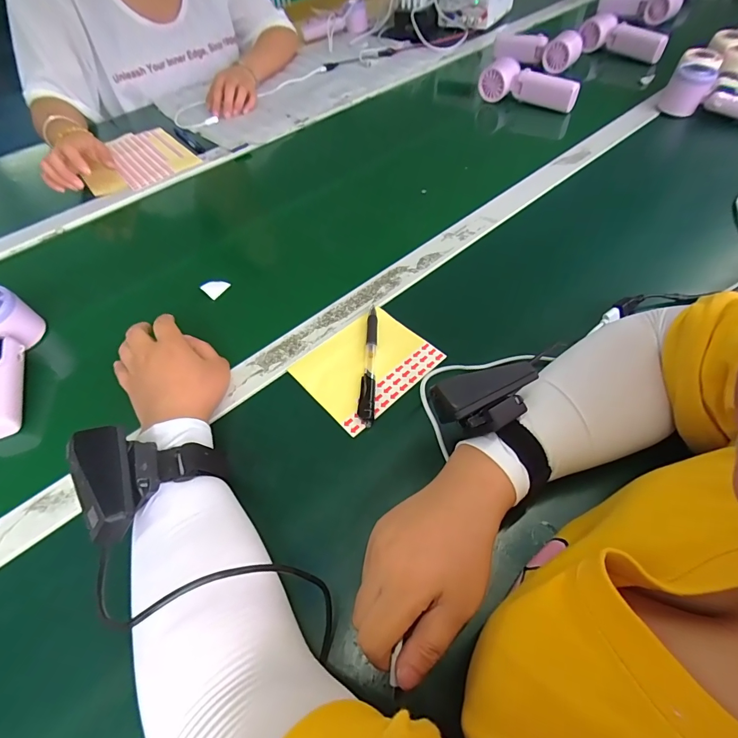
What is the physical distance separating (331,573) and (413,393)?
161mm

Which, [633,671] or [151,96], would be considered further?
[151,96]

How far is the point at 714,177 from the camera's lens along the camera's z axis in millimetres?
548

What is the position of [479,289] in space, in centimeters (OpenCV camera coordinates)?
(18.0, -13.0, 64.0)

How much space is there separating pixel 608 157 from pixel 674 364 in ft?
1.484

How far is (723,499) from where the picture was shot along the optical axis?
195 mm

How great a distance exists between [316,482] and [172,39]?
985 millimetres

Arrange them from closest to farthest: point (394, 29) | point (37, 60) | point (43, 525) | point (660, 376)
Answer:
point (660, 376) < point (43, 525) < point (37, 60) < point (394, 29)

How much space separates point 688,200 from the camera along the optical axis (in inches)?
22.19

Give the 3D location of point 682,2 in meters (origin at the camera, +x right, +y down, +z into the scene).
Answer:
(0.643, -0.751, 0.803)

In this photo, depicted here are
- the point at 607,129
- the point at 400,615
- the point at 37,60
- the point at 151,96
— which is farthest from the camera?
the point at 151,96

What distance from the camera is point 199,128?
0.737m

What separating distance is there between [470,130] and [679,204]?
1.218 feet

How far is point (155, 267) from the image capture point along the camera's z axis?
1124 mm

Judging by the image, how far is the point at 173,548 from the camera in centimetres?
23.5

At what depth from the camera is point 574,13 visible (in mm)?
983

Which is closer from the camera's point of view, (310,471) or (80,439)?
(80,439)

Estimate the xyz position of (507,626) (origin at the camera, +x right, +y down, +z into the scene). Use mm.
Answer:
(73, 136, 207)

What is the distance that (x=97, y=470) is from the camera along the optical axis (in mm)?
239

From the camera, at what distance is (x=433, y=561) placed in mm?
224

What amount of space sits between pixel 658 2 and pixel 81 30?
3.670 feet

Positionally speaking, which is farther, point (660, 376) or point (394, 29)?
point (394, 29)

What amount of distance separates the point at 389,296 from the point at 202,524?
11.37 inches
